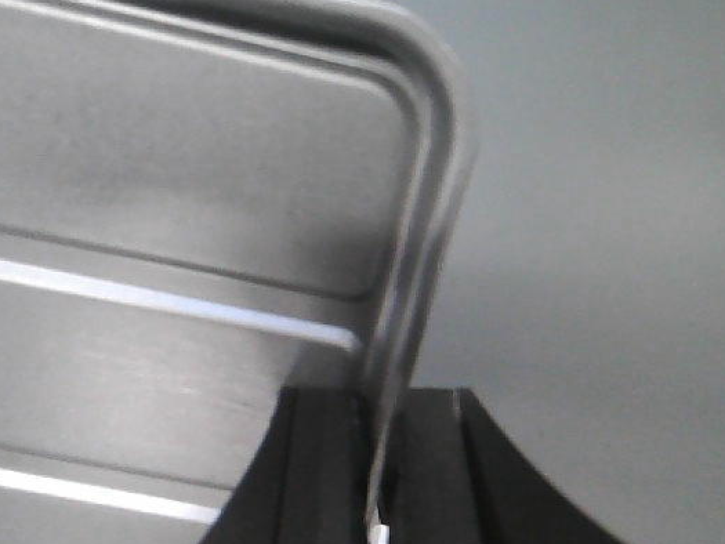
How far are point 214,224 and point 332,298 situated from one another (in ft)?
0.077

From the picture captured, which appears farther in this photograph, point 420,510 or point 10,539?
point 10,539

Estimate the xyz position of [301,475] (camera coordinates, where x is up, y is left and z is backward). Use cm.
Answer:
(-2.7, 0.8, -9.0)

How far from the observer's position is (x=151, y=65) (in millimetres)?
107

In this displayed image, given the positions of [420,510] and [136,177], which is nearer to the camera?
[420,510]

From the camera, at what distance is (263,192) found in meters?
0.113

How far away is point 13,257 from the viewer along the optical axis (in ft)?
0.390

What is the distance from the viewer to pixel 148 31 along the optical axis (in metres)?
0.106

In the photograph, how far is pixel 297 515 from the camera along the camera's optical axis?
0.082m

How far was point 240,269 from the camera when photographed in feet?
0.389

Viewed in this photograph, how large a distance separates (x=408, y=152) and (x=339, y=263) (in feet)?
0.072

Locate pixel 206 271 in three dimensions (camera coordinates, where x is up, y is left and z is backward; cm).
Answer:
(0.0, 2.7, -11.9)

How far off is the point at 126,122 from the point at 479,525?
0.080 m

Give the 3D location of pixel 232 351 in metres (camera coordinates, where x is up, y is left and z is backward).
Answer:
(-0.013, 0.021, -0.113)

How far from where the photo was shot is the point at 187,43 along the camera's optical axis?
10.6 centimetres

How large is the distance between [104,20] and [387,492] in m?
0.083

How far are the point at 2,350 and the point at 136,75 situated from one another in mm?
51

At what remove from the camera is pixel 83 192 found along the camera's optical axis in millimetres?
114

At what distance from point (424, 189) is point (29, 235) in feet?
0.223

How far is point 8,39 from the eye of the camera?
4.20 inches
